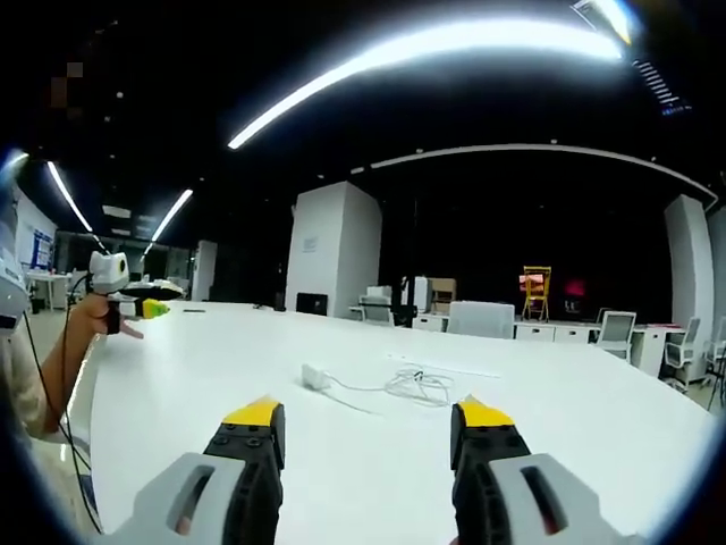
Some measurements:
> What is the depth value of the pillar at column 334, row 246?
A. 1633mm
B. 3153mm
B
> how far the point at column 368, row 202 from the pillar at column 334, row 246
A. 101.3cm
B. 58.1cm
A
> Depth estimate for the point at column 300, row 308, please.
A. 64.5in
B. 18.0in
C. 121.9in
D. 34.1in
C
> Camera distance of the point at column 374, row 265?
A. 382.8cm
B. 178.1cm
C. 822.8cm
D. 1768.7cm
A
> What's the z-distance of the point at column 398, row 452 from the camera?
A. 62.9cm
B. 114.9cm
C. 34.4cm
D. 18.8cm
D
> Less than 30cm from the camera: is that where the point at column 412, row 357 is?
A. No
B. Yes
A
